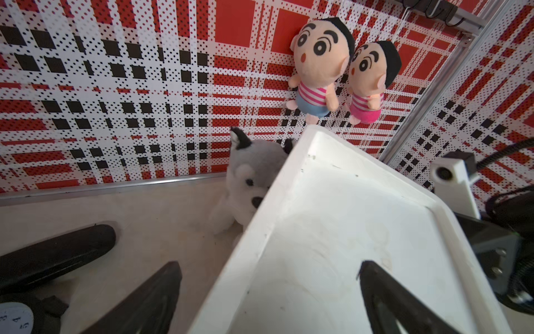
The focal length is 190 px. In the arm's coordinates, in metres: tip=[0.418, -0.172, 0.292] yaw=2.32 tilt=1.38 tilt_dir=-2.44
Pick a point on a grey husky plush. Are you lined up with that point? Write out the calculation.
Grey husky plush: at (254, 174)
Spot straight below the gripper: below the picture
Error right in the picture ~ 0.000 m
Error up in the picture ~ 0.168 m
Picture right, in the arm's axes = (cos(yaw), sin(yaw)) = (cos(2.32), sin(2.32)) = (-0.681, 0.732)
Picture up, in the arm's axes = (-sin(yaw), cos(yaw)) = (-0.732, -0.681)
Move = error right * picture right + error up * picture up = 0.000 * (-0.681, 0.732) + 0.168 * (-0.732, -0.681) = (-0.123, -0.114) m
Target = tip + move = (0.418, -0.172) + (-0.123, -0.114) = (0.295, -0.286) m
Length of the move = sqrt((-0.123)**2 + (-0.114)**2) = 0.168 m
Lined up (within 0.02 m)? 0.168 >= 0.02, so no
